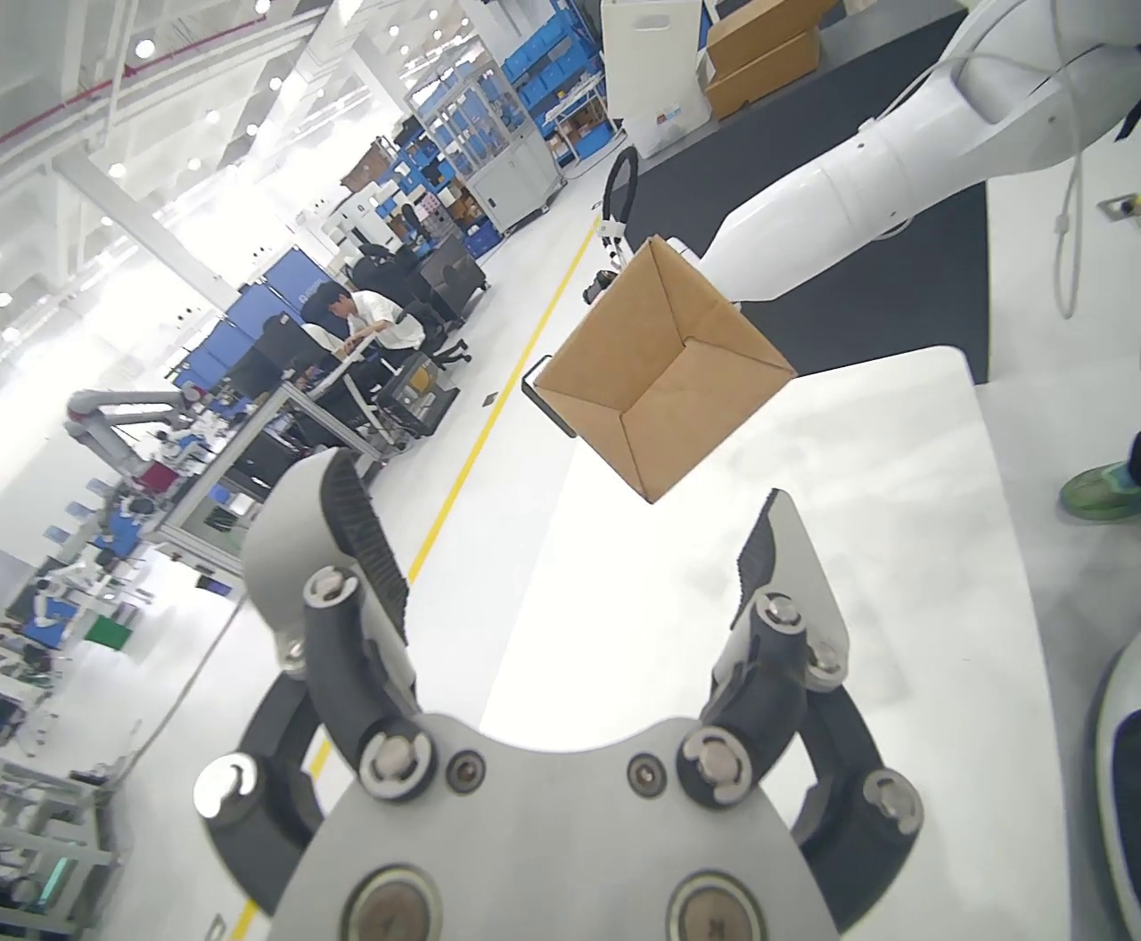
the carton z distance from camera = 0.195 metres.
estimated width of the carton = 0.082 metres.
